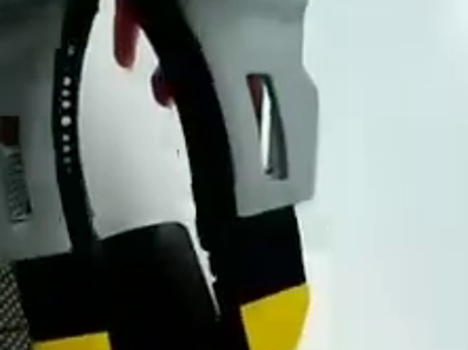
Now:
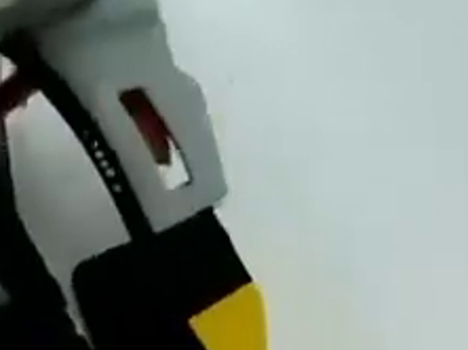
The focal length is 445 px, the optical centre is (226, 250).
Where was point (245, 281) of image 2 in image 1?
[300, 281]
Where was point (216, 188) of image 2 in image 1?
[304, 190]
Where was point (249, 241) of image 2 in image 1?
hidden
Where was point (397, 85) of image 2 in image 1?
[417, 144]
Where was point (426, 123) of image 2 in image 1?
[439, 183]
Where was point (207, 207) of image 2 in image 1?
[289, 205]
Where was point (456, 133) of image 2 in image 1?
[463, 197]
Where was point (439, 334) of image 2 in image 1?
out of view
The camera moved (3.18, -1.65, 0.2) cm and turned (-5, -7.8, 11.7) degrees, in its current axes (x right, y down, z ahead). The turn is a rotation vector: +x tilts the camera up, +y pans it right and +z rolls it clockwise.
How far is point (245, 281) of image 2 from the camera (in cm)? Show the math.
In image 1: (300, 281)
Lens distortion: small
With the camera's turn undone = (300, 281) rotated by (5, 7.8, -11.7) degrees = (365, 220)
Parallax in x = 365 - 245 = 120 px
Pixels from centre = 365 - 226 = 139 px
Depth = (focal length * move right - pixels from centre * move ahead) / parallax = (445 * 3.18 - 139 * 0.2) / 120 = (1415.1 - 27.8) / 120 = 1387.3 / 120 = 11.6 cm
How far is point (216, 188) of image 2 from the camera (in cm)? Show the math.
In image 1: (304, 190)
Lens distortion: small
With the camera's turn undone = (304, 190) rotated by (5, 7.8, -11.7) degrees = (351, 126)
Parallax in x = 351 - 216 = 135 px
Pixels from centre = 351 - 226 = 125 px
Depth = (focal length * move right - pixels from centre * move ahead) / parallax = (445 * 3.18 - 125 * 0.2) / 135 = (1415.1 - 25) / 135 = 1390.1 / 135 = 10.3 cm
